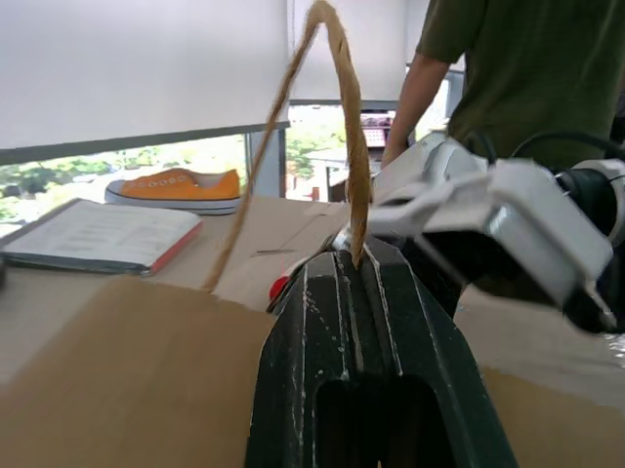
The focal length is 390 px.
**Question:** The point at <416, 76> — depth, in millimeters? Return JSON.
**Answer:** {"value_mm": 923}

**Question:** The green shirt @ <527, 69> — depth, in millimeters? Return JSON.
**Answer:** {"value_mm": 890}

**Question:** The point at <289, 256> — depth, in millimeters? Return JSON.
**Answer:** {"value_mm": 511}

**Question:** The point at <310, 325> — depth, in millimeters? Return JSON.
**Answer:** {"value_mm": 63}

